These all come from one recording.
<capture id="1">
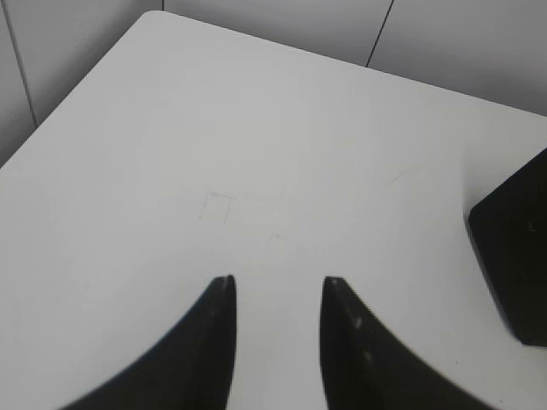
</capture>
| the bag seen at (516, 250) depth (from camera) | 43.3 cm. |
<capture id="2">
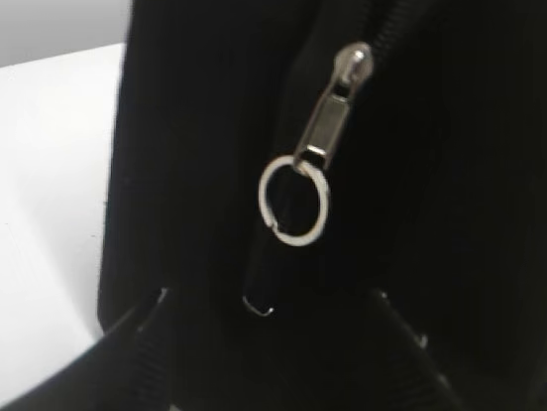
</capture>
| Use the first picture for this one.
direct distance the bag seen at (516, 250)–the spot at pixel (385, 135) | 24.1 cm. |
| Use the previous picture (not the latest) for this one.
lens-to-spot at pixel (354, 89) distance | 67.5 cm. |
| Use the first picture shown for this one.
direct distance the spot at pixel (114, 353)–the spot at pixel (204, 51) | 49.0 cm. |
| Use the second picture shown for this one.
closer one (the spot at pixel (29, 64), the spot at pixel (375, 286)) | The spot at pixel (375, 286). |
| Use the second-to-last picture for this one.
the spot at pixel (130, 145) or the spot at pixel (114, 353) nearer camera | The spot at pixel (114, 353). |
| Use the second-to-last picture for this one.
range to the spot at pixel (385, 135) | 60.7 cm. |
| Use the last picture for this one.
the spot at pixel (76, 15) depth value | 52.3 cm. |
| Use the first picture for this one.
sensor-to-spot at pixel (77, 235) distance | 42.1 cm. |
